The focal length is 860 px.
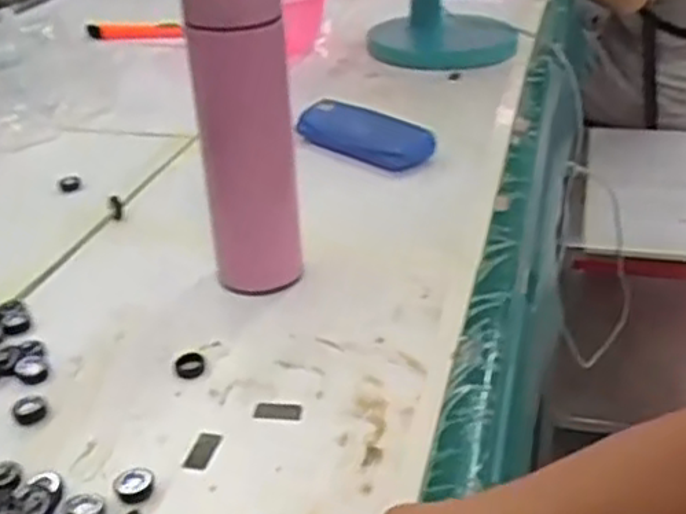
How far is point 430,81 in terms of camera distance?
1005 mm

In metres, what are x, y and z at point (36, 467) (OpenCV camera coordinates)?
(-0.168, 0.115, 0.473)

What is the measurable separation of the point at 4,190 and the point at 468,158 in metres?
0.43

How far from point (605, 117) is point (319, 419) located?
137.8 cm

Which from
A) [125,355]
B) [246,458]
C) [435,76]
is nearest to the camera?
[246,458]

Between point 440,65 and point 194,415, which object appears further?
point 440,65

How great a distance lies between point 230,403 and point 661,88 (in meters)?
1.46

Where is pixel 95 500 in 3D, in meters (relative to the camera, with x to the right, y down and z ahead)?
(-0.125, 0.123, 0.437)

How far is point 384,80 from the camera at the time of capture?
3.332 feet

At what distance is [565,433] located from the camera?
4.677ft

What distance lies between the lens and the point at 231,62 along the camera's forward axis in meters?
0.54

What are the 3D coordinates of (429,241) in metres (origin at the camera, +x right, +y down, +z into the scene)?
(0.070, -0.013, 0.687)

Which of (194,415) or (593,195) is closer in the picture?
(194,415)

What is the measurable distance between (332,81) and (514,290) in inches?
21.07

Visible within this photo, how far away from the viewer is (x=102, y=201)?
74.2 centimetres

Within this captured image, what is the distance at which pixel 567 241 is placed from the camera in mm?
1251

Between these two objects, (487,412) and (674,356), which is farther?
(674,356)

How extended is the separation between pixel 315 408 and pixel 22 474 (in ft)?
0.54

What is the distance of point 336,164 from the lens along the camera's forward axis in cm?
81.3

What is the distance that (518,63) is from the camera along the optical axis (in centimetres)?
106.1

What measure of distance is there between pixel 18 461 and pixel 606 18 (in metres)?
1.40

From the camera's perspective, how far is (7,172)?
0.81 m

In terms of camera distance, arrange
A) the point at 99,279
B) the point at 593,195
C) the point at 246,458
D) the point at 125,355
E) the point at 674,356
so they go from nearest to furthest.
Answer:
1. the point at 246,458
2. the point at 125,355
3. the point at 99,279
4. the point at 593,195
5. the point at 674,356
